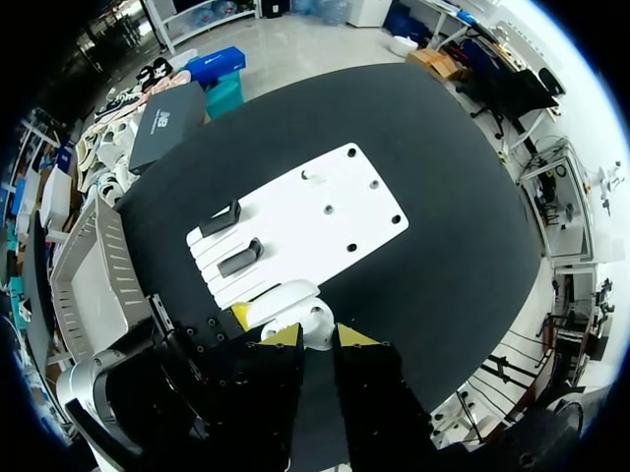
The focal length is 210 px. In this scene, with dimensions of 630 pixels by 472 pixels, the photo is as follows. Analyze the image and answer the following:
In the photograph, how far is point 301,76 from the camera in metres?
1.18

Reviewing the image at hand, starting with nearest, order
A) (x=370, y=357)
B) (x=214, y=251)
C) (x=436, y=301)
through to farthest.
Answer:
(x=370, y=357)
(x=214, y=251)
(x=436, y=301)

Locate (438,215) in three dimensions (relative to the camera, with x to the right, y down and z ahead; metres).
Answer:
(0.200, -0.053, 0.306)

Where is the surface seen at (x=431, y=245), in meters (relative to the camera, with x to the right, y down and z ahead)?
(0.180, -0.003, 0.300)

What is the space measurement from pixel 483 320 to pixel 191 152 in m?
0.63

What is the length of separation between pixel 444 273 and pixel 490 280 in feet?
0.46

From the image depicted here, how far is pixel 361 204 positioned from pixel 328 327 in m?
0.21

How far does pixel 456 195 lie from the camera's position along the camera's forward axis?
314 millimetres

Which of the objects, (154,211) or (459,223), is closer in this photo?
(154,211)

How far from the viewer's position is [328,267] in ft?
0.91

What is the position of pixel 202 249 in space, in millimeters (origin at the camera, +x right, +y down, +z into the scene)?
(-168, 3, 265)

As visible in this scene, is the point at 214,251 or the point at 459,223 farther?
the point at 459,223

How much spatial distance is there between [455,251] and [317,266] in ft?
0.79

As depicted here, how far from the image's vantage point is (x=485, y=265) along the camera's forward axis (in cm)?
30.9

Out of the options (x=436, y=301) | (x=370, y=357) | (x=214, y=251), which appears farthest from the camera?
(x=436, y=301)

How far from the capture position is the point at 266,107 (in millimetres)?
303

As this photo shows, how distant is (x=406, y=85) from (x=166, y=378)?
0.61 m

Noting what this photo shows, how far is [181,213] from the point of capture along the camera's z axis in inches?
10.82

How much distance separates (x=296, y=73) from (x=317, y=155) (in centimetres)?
149.9

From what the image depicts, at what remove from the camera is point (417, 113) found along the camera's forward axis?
328 millimetres

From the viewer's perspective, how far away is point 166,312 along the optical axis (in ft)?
0.42

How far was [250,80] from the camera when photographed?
44.98 inches

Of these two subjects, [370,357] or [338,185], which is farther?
[338,185]
